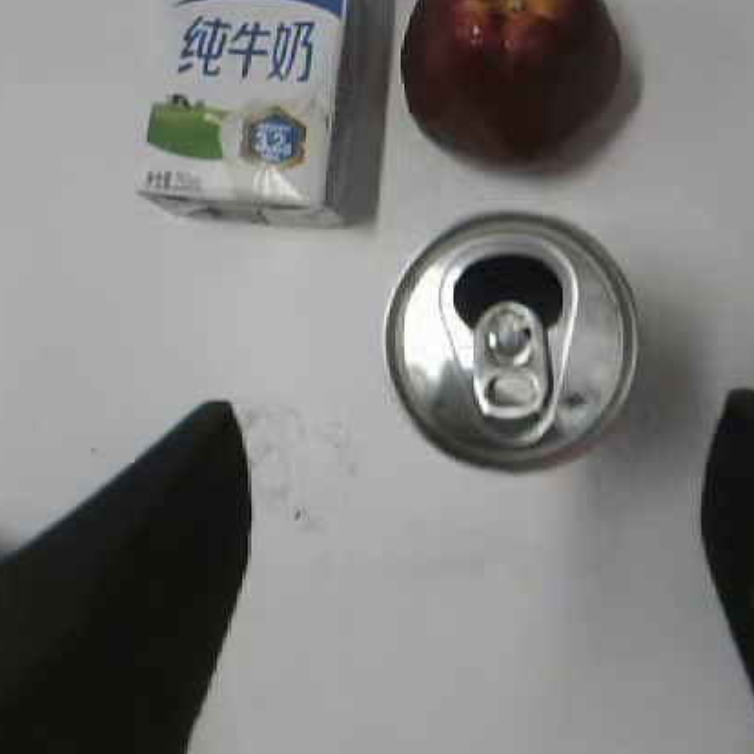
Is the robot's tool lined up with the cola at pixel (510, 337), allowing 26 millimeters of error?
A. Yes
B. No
A. Yes
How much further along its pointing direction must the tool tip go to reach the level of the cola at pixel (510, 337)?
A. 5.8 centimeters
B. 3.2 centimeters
A. 5.8 centimeters
